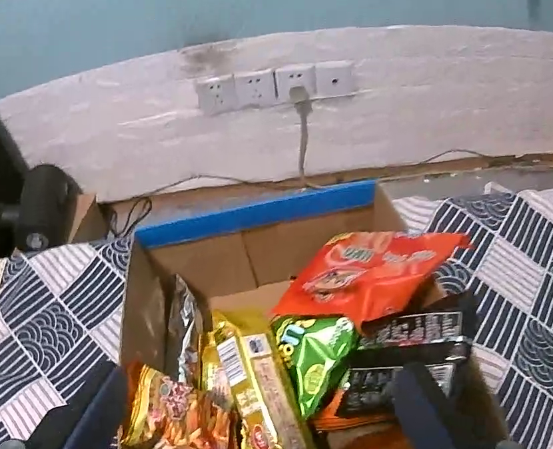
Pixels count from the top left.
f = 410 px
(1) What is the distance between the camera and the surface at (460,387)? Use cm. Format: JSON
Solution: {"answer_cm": 21.2}
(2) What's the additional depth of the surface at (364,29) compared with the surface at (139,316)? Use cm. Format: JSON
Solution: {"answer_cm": 45.0}
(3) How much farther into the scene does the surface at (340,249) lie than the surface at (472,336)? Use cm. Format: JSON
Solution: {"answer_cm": 11.8}
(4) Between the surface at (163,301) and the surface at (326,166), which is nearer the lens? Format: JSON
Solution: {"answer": "surface at (163,301)"}
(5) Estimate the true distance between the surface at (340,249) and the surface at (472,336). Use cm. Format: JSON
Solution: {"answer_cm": 14.4}
